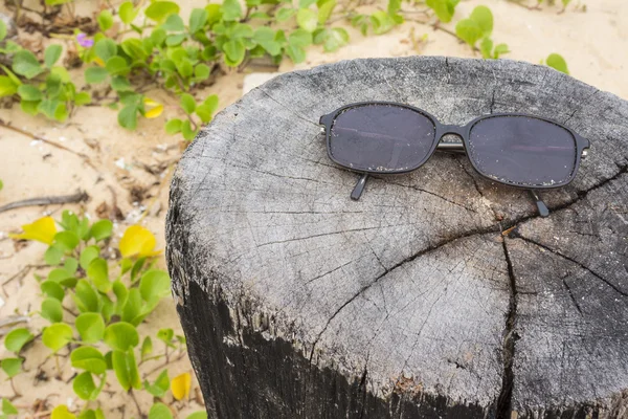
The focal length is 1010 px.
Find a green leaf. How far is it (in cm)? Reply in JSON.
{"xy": [126, 369], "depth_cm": 69.7}
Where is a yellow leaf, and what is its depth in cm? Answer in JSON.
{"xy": [39, 230], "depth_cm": 78.1}
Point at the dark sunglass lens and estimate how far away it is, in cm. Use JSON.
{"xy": [522, 151], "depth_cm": 52.8}
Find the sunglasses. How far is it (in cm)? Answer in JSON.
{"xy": [480, 144], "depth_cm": 52.5}
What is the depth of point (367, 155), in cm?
52.8
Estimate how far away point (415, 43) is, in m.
1.015
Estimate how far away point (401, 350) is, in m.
0.452
